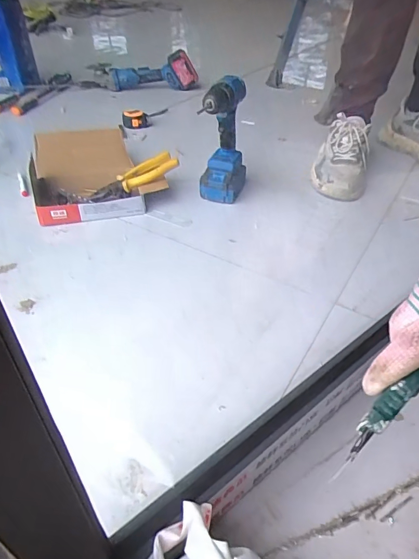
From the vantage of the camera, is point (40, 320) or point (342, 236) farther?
point (342, 236)

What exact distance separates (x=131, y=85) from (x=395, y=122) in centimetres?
94.7

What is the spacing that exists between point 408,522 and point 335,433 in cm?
10.4

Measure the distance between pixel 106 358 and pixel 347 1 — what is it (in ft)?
4.23

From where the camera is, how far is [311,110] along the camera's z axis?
1.43 m

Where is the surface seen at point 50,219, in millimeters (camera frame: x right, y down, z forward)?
(-308, -117, 768)

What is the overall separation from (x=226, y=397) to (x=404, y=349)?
0.892 feet

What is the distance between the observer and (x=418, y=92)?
1.10 meters

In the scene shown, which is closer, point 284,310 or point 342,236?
point 284,310

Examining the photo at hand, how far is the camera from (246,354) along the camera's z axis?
1.781 feet

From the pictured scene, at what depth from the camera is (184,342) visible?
555mm

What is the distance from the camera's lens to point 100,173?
2.967 feet

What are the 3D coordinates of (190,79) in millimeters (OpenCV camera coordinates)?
(-70, -743, 1483)

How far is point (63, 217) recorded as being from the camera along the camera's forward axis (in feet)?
2.53

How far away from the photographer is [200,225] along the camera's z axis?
31.24 inches

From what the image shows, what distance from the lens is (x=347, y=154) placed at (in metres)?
0.91

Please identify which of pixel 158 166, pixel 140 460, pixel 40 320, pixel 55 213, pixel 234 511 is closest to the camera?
pixel 234 511

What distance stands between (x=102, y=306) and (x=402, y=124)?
975 millimetres

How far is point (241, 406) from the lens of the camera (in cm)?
47.7

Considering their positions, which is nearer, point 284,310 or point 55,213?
point 284,310

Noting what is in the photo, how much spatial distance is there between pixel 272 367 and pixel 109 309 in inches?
10.30

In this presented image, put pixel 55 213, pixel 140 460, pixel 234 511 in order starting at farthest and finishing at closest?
pixel 55 213, pixel 140 460, pixel 234 511

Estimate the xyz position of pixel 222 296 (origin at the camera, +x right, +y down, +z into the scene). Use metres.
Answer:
(0.022, 0.027, 0.637)
